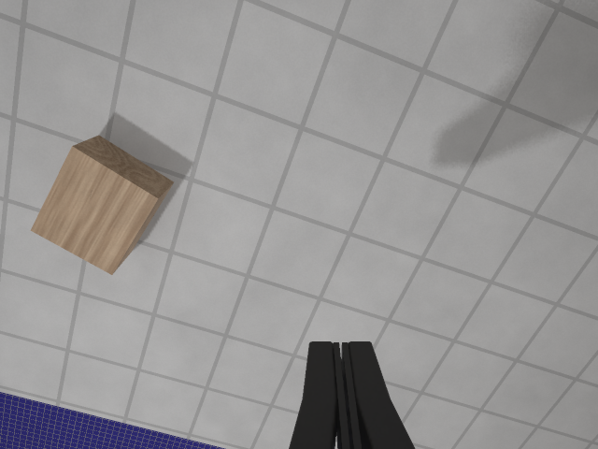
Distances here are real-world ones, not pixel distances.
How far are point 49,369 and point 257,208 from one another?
191 mm

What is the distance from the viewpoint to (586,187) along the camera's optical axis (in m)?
0.23

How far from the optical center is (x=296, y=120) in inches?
8.58

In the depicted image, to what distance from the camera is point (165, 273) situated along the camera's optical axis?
0.25 m

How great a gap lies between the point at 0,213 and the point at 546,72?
31.0cm

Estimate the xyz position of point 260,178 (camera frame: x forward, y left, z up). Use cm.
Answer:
(23.0, 2.2, 2.6)

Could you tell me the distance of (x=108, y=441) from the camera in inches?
62.18

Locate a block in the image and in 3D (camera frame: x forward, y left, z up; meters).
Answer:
(101, 203), at (0.205, 0.099, 0.011)

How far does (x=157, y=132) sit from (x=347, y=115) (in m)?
0.10

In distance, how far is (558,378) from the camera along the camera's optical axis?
287 millimetres

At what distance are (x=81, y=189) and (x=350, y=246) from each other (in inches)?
5.88

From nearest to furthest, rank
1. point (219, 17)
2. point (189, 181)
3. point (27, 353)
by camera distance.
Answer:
point (219, 17) < point (189, 181) < point (27, 353)

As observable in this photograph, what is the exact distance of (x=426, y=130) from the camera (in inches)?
8.67

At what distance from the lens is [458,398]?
11.58 inches

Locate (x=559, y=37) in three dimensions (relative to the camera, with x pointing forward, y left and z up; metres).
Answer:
(0.203, -0.129, 0.093)

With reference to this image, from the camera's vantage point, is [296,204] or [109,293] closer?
[296,204]

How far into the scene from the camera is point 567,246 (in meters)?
0.25

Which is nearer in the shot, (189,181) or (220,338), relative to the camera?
(189,181)
